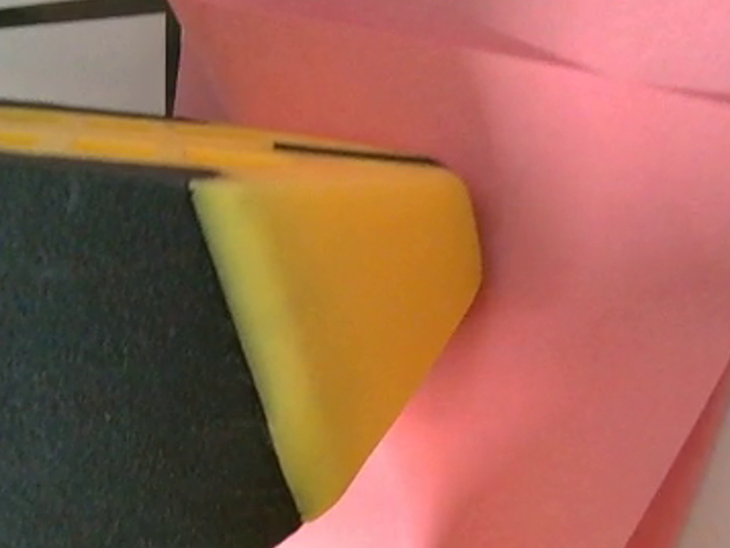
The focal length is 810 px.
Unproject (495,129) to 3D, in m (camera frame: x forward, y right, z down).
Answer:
(0.101, 0.016, -0.017)

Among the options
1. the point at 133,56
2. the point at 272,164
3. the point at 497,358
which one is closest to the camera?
the point at 272,164

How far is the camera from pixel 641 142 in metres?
0.090

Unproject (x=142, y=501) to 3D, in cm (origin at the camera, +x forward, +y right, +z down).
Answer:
(7.2, -2.0, 2.1)

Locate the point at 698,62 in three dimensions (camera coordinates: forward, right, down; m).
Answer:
(0.086, 0.035, -0.022)

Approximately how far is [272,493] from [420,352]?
23mm

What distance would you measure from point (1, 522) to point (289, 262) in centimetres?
3.4

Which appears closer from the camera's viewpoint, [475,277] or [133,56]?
[475,277]

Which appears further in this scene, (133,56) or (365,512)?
(133,56)

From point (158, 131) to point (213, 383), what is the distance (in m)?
0.036

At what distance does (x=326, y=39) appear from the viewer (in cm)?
11.5

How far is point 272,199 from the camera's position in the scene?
0.231 feet

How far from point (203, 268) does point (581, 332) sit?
0.160 feet

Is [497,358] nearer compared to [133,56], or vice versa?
[497,358]

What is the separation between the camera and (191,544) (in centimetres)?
7.5

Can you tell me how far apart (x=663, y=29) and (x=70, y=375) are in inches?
2.73

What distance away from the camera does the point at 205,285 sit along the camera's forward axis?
0.226 ft

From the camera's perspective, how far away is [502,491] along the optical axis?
4.09 inches

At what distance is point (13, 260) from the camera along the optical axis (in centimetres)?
6.3

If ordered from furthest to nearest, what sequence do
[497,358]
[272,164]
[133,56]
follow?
[133,56] > [497,358] > [272,164]

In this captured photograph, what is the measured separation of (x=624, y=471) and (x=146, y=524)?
5.5 centimetres

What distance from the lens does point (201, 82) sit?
0.428 feet

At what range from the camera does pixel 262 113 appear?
123 mm
